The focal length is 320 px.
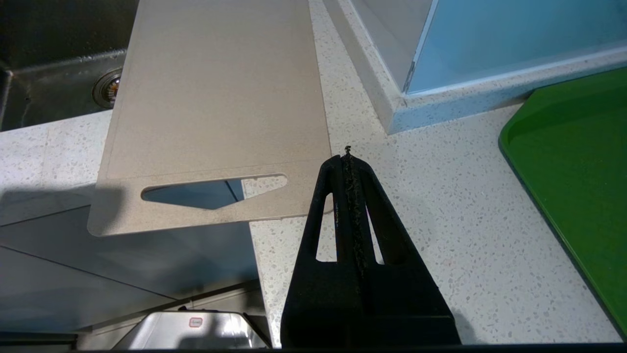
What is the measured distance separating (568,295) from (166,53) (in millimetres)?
480

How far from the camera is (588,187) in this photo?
0.318m

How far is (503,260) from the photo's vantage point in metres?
0.281

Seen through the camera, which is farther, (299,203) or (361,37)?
(361,37)

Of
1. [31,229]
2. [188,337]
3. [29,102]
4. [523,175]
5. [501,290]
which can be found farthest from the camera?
[188,337]

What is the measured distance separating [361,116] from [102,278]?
52.7cm

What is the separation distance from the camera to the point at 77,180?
0.313 m

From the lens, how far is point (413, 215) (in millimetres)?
301

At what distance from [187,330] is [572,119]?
889 millimetres

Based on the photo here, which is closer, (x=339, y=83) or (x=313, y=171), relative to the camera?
(x=313, y=171)

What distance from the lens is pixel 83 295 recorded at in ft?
1.947

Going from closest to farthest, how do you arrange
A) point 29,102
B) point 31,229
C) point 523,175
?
point 523,175 → point 31,229 → point 29,102

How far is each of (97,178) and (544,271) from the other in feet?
1.407

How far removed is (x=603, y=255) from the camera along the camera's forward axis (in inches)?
11.13

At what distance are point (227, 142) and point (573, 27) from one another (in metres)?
0.351

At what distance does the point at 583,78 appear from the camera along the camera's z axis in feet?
1.161

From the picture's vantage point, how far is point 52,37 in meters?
0.666

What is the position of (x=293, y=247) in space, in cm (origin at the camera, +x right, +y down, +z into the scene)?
(-1.9, 6.4, 28.7)

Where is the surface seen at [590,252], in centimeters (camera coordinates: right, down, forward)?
(25.1, 6.8, 28.3)

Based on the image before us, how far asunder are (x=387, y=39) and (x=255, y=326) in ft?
2.570

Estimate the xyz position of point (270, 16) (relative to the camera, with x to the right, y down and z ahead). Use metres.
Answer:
(-0.055, -0.203, 0.397)

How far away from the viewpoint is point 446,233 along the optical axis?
29.2cm
